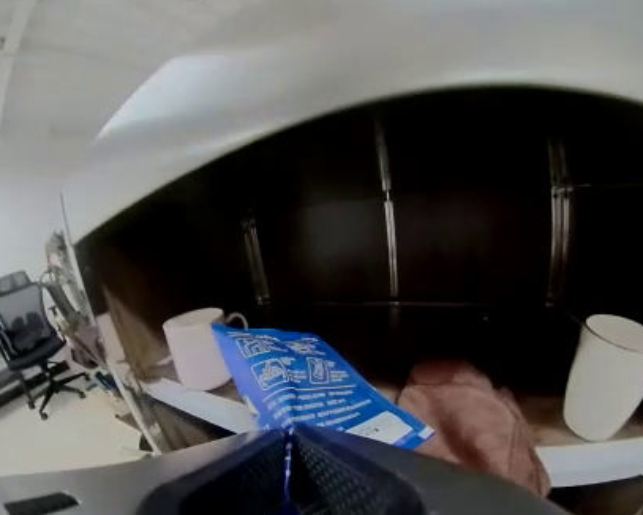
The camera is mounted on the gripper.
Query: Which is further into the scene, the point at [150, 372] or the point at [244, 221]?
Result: The point at [244, 221]
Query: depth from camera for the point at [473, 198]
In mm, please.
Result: 443 millimetres
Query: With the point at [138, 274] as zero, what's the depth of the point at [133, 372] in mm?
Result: -51 millimetres
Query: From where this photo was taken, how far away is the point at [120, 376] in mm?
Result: 262 millimetres
